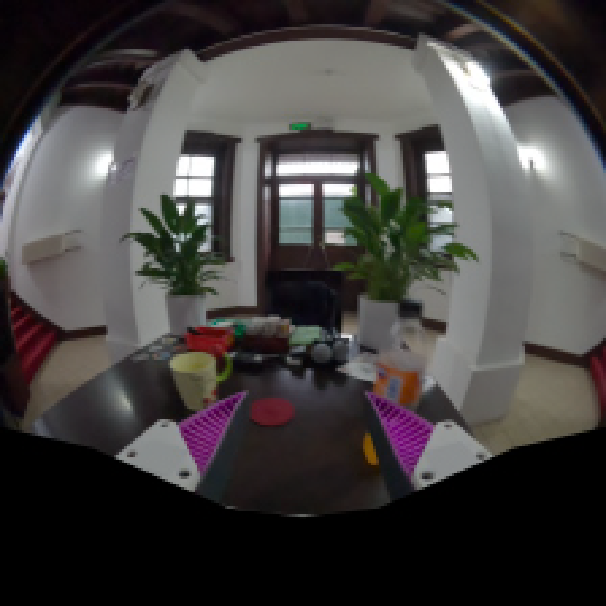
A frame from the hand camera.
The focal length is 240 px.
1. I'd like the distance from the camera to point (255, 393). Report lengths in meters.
Maybe 0.519 m.
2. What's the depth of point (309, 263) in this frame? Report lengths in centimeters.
374.7 cm from the camera.
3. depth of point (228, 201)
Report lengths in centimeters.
I'd say 326.0 cm.
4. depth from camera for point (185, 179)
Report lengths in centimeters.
The camera is 287.6 cm from point (185, 179).
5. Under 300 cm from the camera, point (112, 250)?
yes
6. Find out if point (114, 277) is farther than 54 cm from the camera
yes
